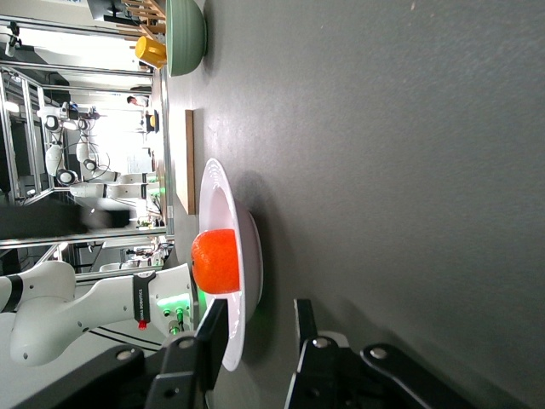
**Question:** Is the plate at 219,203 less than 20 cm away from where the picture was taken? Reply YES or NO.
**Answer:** NO

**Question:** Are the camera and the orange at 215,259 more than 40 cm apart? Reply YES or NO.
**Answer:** NO

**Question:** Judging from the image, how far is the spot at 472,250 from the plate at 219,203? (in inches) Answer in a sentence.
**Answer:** In the real scene, the spot at 472,250 and the plate at 219,203 are separated by 12 in, point to point.

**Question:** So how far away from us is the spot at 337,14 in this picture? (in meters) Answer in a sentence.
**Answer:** Looking through the camera, the spot at 337,14 is about 0.18 m away.

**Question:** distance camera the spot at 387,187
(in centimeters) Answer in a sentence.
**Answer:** From where the picture was taken, the spot at 387,187 is about 15 cm away.

